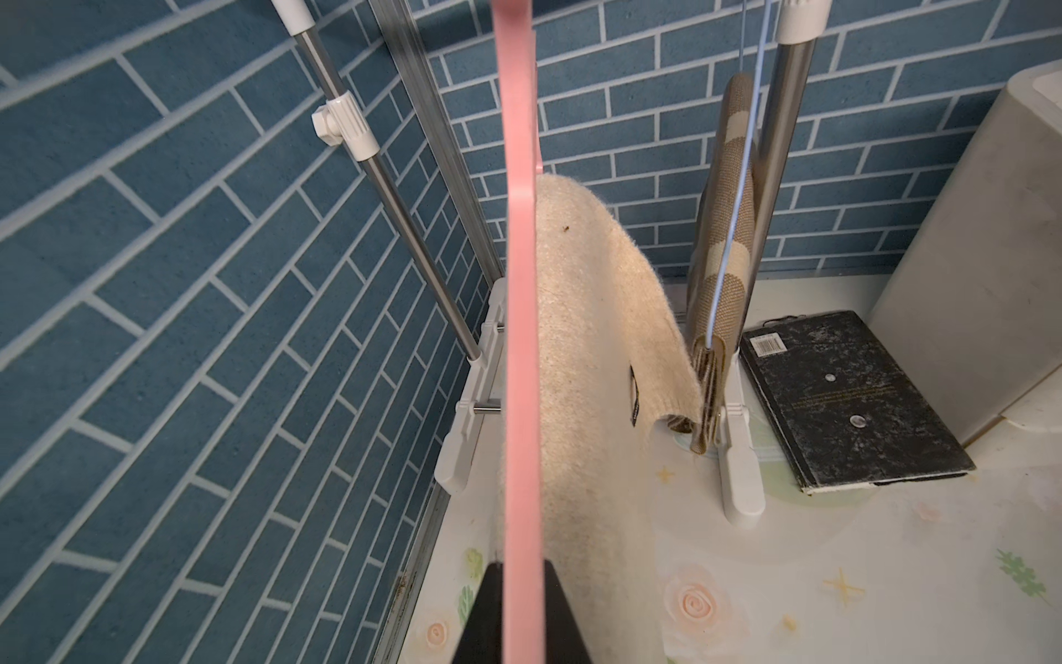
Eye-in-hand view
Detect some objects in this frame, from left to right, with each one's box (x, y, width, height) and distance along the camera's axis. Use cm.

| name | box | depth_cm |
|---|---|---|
| rolled brown mat | [668, 72, 87, 382] | 30.9 |
| metal garment rack | [738, 38, 79, 291] | 25.7 |
| black book | [740, 311, 235, 183] | 43.8 |

